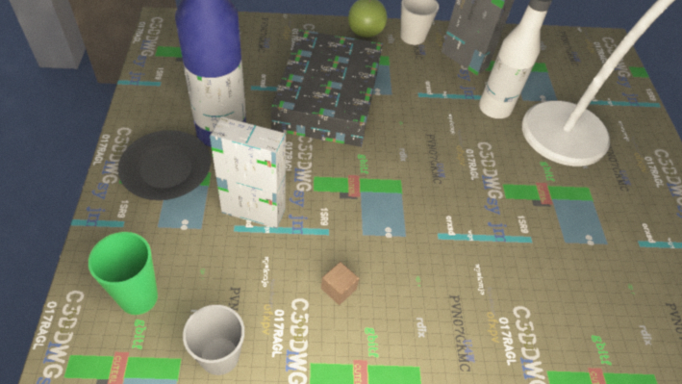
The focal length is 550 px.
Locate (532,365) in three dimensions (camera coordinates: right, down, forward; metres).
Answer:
(0.254, 0.231, 0.748)

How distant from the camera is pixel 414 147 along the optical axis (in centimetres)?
96.7

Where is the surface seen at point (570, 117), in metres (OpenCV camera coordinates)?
(0.393, -0.127, 0.975)

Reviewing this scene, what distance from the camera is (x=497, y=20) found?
1.00 metres

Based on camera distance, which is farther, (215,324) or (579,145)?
(579,145)

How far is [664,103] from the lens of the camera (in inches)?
97.60

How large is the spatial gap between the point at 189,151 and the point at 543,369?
2.048 ft

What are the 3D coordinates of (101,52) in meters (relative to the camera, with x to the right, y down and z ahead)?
(-0.951, -0.554, 2.151)

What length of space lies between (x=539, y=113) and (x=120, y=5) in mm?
1604

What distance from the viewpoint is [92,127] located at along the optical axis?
2130mm

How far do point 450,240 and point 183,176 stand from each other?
1.427 feet

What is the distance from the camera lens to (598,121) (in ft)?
3.33

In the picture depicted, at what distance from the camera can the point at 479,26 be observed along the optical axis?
1029 mm

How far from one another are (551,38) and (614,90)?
0.17m

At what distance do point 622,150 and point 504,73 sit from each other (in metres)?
0.26

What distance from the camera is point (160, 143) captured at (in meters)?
0.91

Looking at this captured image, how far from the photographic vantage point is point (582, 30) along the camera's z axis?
1.21 metres

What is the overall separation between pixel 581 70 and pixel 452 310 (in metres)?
0.62

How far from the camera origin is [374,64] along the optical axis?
1003 mm
